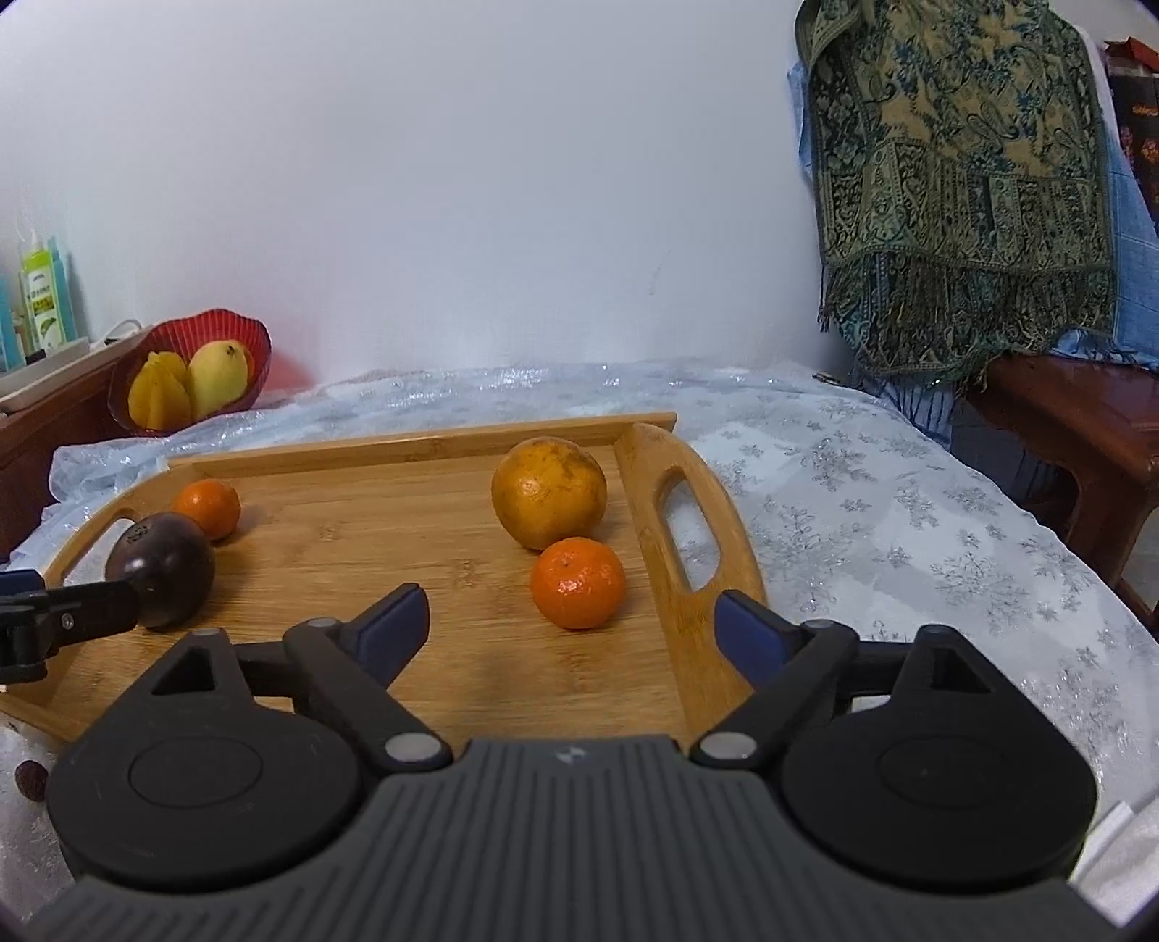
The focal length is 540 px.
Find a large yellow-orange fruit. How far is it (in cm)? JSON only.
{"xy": [549, 488], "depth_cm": 22.7}
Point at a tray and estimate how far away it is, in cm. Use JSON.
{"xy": [340, 521], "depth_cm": 28.2}
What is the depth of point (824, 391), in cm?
47.7
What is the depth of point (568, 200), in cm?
58.8
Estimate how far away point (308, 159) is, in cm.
53.8
